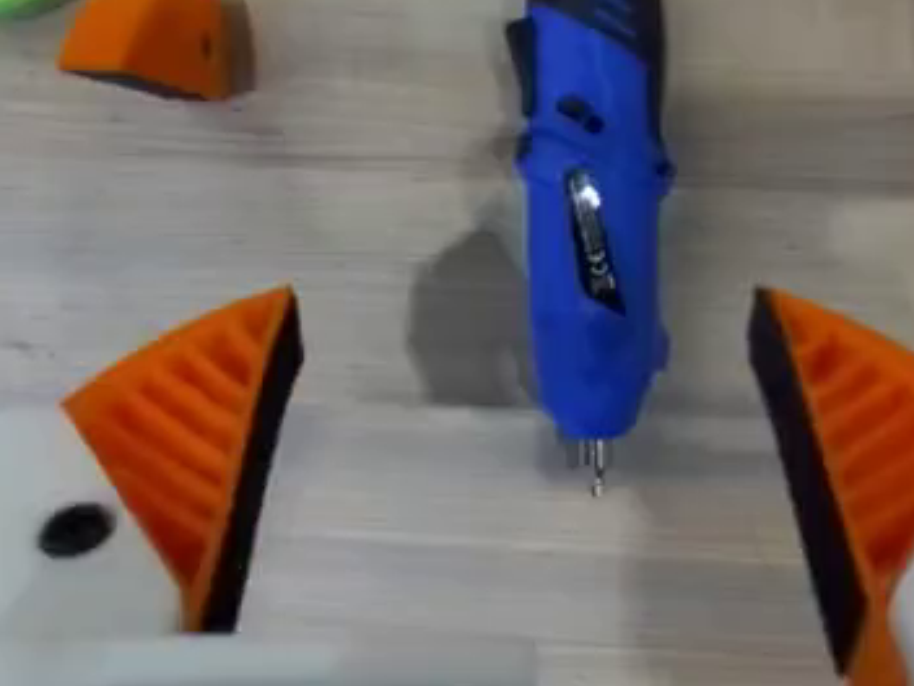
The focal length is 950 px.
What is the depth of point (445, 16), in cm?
35.8
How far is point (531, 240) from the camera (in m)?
0.33
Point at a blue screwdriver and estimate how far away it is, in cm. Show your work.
Pixel: (590, 40)
Edge pixels: (525, 179), (670, 168)
Apparent size = √((670 − 525)² + (179 − 168)²) = 145 px
True size ≈ 5.1 cm
Distance = focal length × true size ÷ apparent size = 950 × 5.1 ÷ 145 = 33.4 cm
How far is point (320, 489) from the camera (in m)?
0.38
